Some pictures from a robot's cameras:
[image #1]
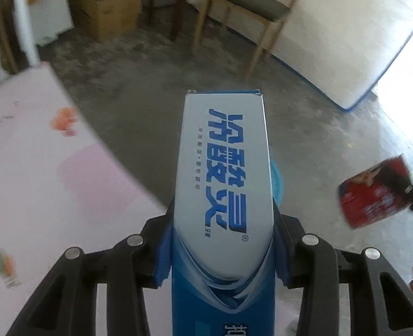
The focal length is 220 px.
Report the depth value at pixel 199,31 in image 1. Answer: It's about 39.1 inches away.
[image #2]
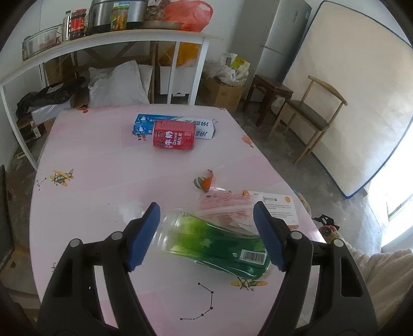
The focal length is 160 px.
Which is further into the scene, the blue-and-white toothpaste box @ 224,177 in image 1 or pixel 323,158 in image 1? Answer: Pixel 323,158 in image 1, it's more distant.
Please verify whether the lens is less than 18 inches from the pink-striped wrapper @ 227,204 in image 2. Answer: Yes.
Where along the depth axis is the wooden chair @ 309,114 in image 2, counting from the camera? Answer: That's 41.7 inches.
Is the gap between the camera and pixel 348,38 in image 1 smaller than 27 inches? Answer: No.
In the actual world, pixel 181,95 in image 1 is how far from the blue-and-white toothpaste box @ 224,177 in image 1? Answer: 36.6 inches or so.
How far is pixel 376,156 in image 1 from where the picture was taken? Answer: Pixel 376,156 in image 1 sits about 42.8 inches away.
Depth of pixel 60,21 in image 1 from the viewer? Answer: About 35.1 inches from the camera.
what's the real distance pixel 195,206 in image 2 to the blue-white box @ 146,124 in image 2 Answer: Looks like 8.9 inches.
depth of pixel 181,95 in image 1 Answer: I'd say 37.8 inches.
